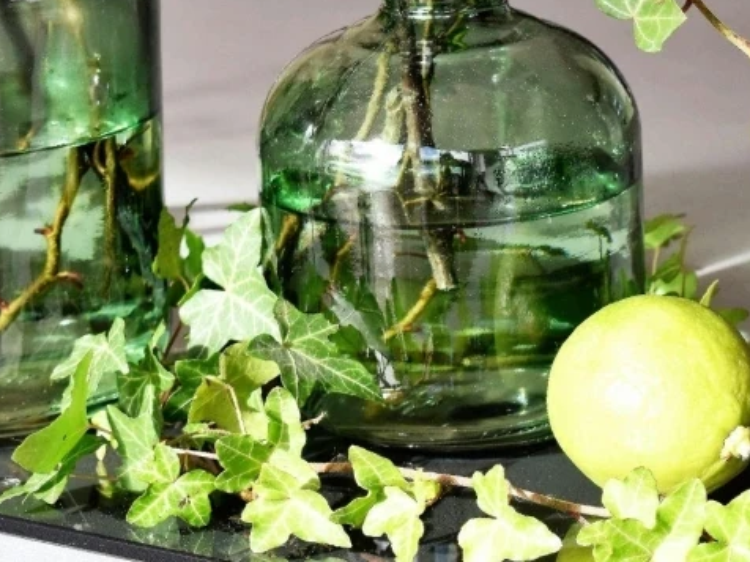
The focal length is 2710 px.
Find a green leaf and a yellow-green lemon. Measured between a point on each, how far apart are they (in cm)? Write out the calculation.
Green leaf: pixel (237, 288), depth ≈ 89.5 cm
Yellow-green lemon: pixel (657, 394), depth ≈ 82.7 cm
Gap across the image ≈ 13.8 cm
Depth gap = 89.5 - 82.7 = 6.8 cm
Straight-line distance = √(gap across the image² + depth gap²) = √(13.8² + 6.8²) = 15.4 cm
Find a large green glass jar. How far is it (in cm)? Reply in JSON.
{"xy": [452, 197], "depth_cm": 87.7}
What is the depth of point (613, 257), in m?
0.905
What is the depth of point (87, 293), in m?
0.928
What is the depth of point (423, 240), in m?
0.878
